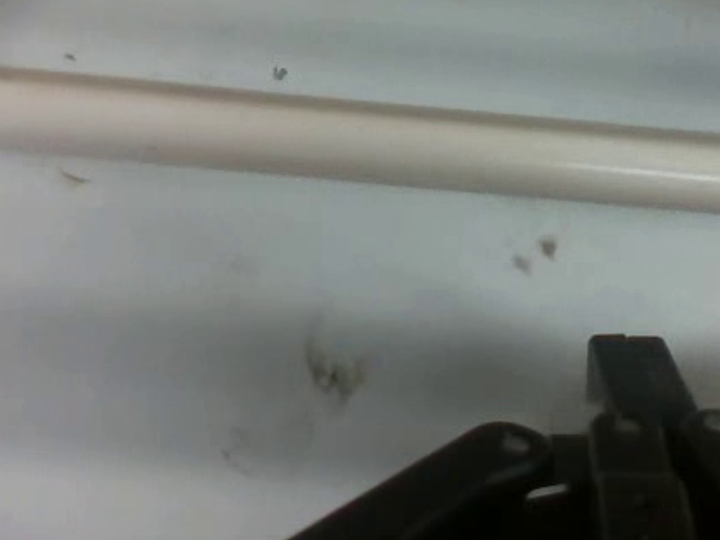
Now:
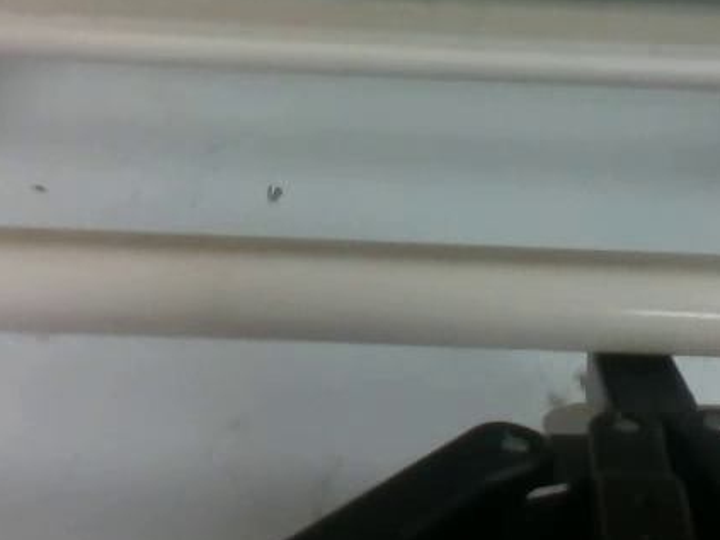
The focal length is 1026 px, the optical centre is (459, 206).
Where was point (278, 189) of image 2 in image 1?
[283, 70]
